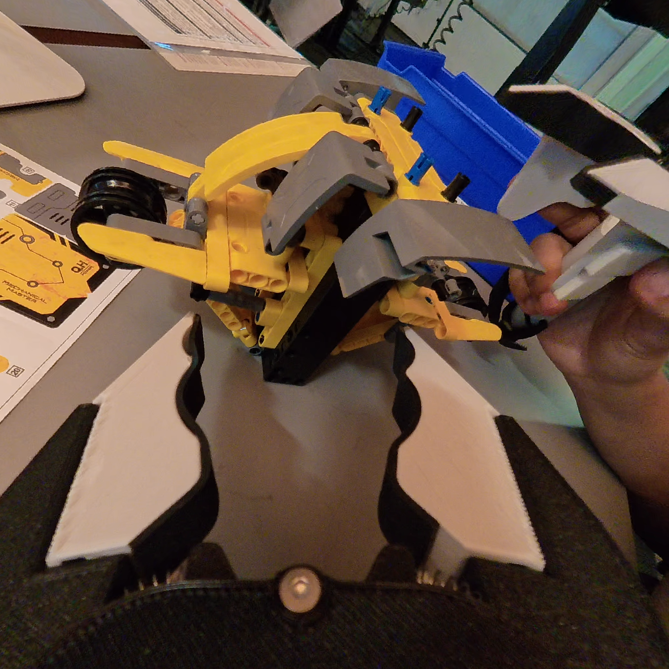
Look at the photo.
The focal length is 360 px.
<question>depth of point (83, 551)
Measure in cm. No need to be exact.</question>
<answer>Maybe 5 cm.</answer>
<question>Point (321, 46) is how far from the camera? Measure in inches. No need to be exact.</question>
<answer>Estimated at 142 in.</answer>
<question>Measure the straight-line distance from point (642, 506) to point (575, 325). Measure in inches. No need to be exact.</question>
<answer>The distance is about 7 in.</answer>
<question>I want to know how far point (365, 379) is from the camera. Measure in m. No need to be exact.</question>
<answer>About 0.24 m from the camera.</answer>
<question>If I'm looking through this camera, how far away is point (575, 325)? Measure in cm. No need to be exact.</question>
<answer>It's roughly 26 cm from the lens.</answer>
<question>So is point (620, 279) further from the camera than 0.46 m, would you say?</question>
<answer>no</answer>
